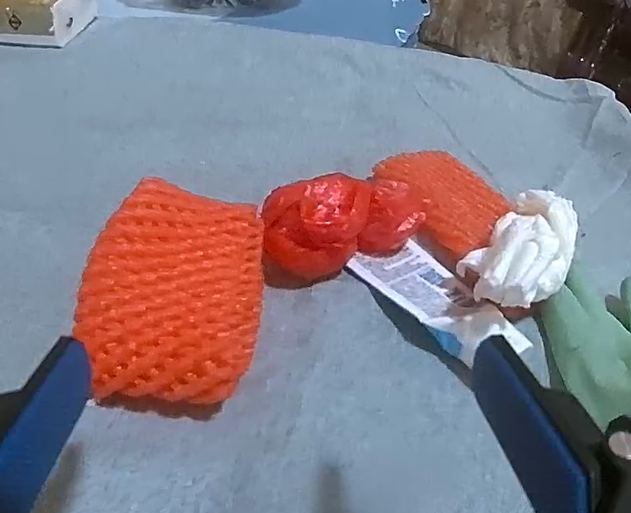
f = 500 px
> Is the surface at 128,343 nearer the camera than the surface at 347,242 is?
Yes
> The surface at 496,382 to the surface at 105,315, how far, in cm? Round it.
roughly 14 centimeters
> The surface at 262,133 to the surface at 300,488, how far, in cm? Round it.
It comes to 26 centimeters.
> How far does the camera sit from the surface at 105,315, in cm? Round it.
I'd estimate 18 centimeters.
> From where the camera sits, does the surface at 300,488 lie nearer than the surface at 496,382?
No
